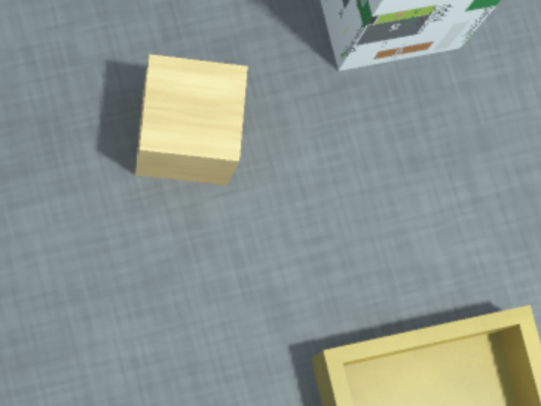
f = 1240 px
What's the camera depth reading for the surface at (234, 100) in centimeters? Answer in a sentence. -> The depth is 54.7 centimetres.
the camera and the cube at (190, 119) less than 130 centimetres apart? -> Yes.
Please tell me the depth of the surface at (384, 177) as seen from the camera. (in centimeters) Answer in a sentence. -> It's about 59.6 centimetres away.
